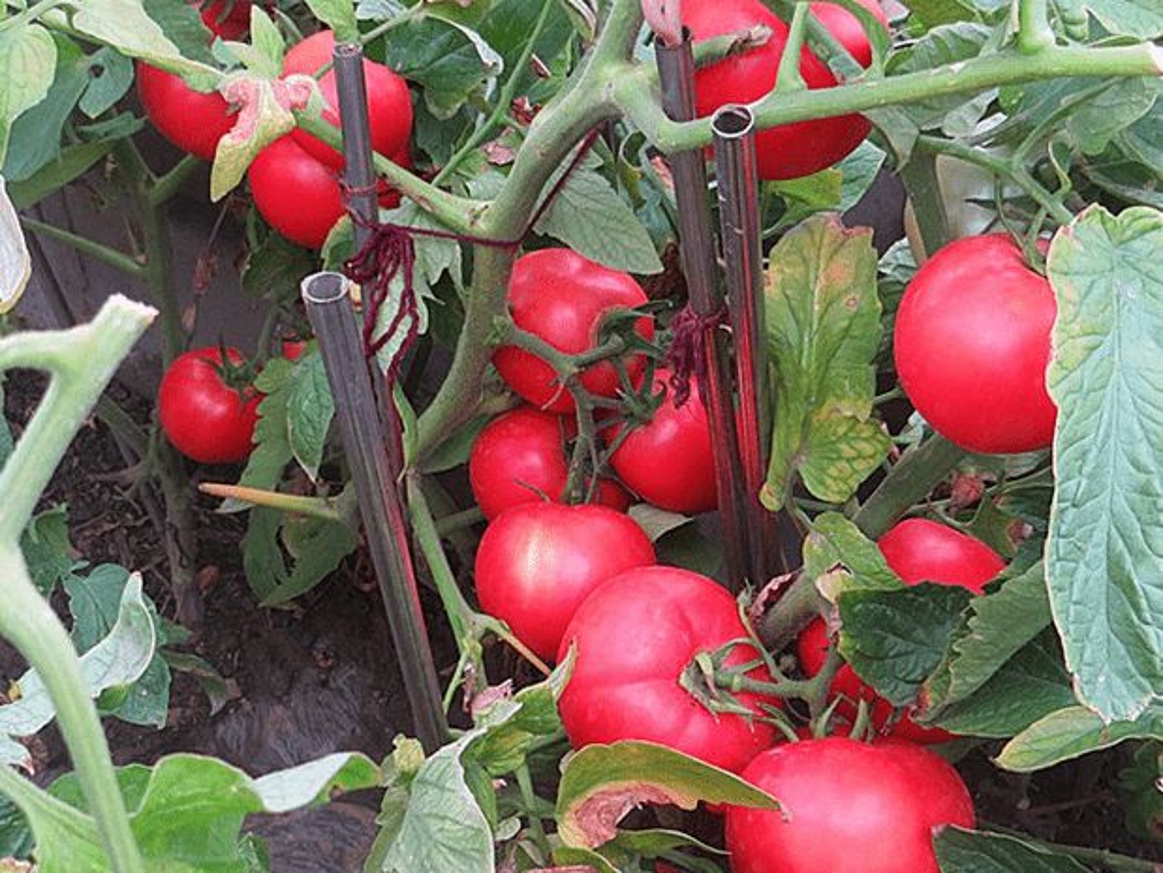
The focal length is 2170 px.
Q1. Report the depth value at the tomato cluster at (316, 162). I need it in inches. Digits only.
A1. 37.9

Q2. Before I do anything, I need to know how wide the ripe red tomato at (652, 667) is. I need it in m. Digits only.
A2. 0.084

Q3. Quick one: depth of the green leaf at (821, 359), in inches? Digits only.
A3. 33.1

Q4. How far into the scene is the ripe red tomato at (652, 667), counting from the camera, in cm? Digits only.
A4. 82.8

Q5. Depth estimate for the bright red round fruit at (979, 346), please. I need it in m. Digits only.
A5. 0.726

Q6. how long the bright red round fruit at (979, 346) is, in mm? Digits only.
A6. 73

